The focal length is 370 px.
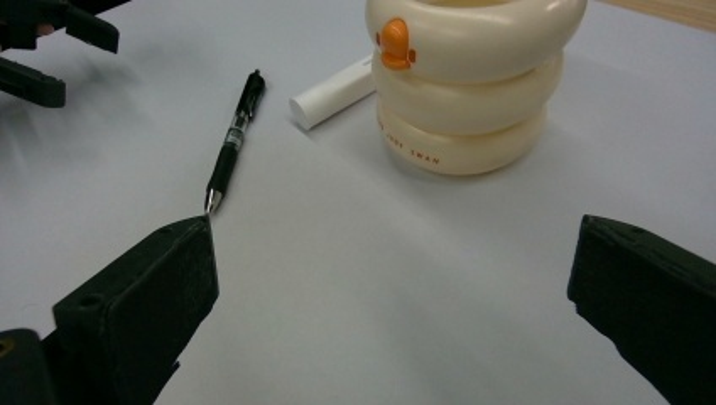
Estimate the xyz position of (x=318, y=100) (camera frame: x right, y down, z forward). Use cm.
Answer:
(-2.7, -7.0, 25.4)

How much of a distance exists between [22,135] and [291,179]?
10.18 inches

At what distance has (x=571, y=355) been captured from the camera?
0.521 feet

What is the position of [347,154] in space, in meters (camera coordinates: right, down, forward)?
(-0.007, -0.032, 0.249)

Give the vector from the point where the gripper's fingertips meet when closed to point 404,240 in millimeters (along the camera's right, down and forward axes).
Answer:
(17, 15, 91)

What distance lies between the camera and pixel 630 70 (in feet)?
0.853

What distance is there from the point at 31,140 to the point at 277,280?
0.275 meters

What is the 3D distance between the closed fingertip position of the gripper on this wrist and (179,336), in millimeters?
62

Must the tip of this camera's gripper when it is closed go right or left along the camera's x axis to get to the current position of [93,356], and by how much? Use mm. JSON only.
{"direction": "left", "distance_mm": 50}

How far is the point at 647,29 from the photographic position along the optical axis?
0.935 ft

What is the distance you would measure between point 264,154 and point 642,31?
12.07 inches

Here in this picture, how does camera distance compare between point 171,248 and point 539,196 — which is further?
point 539,196

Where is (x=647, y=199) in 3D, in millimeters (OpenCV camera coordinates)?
(158, -1, 199)

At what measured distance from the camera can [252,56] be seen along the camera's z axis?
340mm

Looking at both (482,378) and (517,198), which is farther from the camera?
(517,198)

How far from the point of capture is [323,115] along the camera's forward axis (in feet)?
0.850

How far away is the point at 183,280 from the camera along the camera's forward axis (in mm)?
76

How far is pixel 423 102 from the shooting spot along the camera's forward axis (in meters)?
0.182

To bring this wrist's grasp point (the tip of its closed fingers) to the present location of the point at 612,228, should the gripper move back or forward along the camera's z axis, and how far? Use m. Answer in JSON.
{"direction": "back", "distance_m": 0.035}

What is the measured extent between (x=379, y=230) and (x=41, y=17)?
0.327m

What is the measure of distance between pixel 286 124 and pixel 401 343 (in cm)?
17.9

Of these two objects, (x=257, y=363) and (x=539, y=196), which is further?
(x=539, y=196)

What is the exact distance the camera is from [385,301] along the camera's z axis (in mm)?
184

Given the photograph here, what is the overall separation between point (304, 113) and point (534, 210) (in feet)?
0.512

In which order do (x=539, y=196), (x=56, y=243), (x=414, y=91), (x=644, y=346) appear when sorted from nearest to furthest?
1. (x=644, y=346)
2. (x=414, y=91)
3. (x=539, y=196)
4. (x=56, y=243)

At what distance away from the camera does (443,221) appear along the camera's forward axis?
0.680 ft

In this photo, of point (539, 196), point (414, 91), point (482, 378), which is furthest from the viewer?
point (539, 196)
